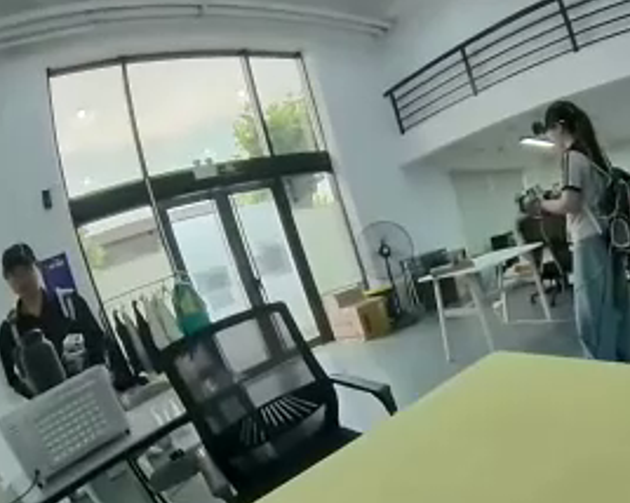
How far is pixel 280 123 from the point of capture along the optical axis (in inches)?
212.46

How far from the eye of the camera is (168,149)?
455.3 centimetres

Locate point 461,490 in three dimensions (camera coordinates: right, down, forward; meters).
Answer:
(0.157, 0.271, 0.320)

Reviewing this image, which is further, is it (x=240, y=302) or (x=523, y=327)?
(x=240, y=302)

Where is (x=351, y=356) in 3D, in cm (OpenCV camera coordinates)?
(38.2, 117.4, 398.1)

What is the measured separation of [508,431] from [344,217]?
5.270 m

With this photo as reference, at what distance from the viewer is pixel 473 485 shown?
319mm

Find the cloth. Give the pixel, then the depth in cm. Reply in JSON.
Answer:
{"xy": [612, 459], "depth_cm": 25.1}

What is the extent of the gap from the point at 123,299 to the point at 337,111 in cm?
383.2

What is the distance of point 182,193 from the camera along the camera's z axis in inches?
177.21

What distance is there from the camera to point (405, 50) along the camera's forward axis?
5.663 meters

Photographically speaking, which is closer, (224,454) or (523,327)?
(224,454)

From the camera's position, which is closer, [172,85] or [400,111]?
[172,85]

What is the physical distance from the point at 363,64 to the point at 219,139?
2762mm

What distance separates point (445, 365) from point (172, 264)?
126.31 inches

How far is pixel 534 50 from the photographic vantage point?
3829mm

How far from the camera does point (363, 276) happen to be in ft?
18.192

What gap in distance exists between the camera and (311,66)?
558.2cm
